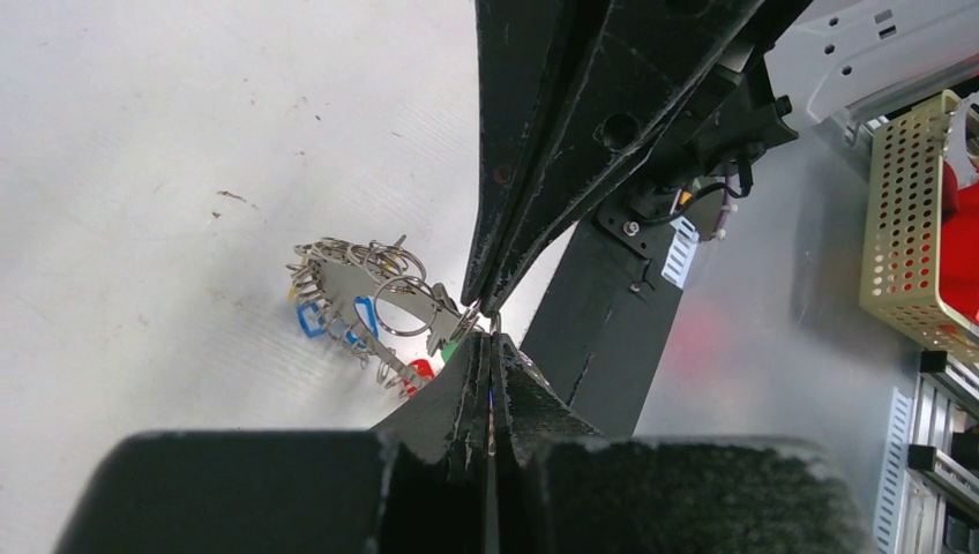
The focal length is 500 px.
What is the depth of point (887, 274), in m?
0.570
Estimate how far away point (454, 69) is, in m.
0.419
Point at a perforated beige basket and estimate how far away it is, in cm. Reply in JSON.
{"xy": [902, 241], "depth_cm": 56.6}
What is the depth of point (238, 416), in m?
0.310
